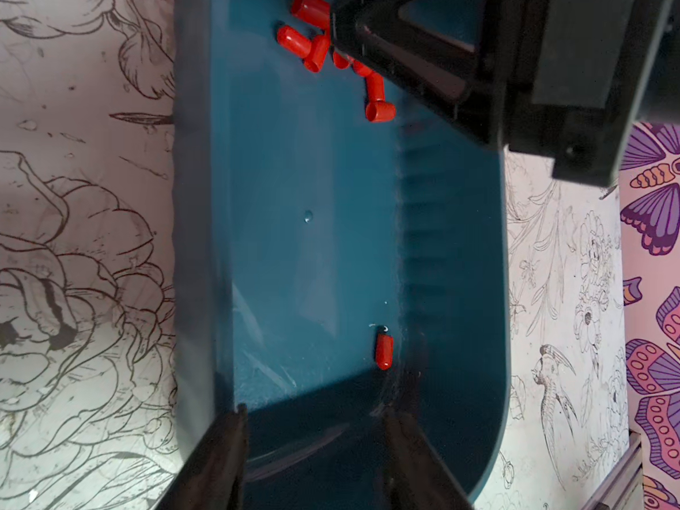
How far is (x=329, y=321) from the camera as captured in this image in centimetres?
20.9

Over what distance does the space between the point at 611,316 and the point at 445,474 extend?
0.609 m

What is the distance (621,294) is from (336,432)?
0.577m

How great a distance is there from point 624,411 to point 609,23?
696mm

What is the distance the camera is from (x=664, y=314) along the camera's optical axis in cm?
62.9

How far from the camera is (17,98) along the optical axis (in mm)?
116

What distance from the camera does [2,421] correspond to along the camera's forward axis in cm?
12.0

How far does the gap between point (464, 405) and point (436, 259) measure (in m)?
0.073

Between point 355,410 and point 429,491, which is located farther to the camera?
point 355,410

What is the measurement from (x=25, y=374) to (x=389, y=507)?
0.117 meters

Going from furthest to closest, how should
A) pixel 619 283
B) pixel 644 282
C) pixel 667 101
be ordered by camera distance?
pixel 644 282 → pixel 619 283 → pixel 667 101

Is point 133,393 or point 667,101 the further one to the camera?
point 133,393

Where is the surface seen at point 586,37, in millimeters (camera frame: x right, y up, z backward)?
(51, 42, -80)

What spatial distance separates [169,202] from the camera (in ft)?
0.495

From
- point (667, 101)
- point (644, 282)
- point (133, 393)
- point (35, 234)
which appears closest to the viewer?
point (667, 101)

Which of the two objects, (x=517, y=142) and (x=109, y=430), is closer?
(x=517, y=142)

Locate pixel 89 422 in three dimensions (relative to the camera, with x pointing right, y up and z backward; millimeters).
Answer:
(-88, -54, -137)

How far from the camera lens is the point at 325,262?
0.675ft

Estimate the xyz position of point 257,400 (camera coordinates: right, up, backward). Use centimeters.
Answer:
(-3.8, -6.1, -18.1)

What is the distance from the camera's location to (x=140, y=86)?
14.1cm

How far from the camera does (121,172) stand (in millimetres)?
139

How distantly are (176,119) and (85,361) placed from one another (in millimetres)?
86

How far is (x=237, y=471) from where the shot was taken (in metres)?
0.084
